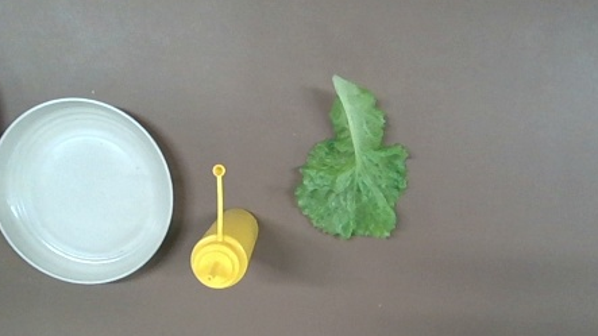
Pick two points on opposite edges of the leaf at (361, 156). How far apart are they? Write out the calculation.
True size: about 13.9 cm
Endpoints: (334, 234), (379, 109)
Size in the image = sqrt((379 - 334)^2 + (234 - 109)^2) = 133 px
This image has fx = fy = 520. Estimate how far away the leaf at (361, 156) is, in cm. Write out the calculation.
Depth = focal length * true size / size in the image = 520 * 13.9 / 133 = 54.3 cm
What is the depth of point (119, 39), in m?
0.545
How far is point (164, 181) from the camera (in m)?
0.554
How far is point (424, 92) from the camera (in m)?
0.547
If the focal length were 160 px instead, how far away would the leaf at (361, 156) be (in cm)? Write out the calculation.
Depth = focal length * true size / size in the image = 160 * 13.9 / 133 = 16.7 cm
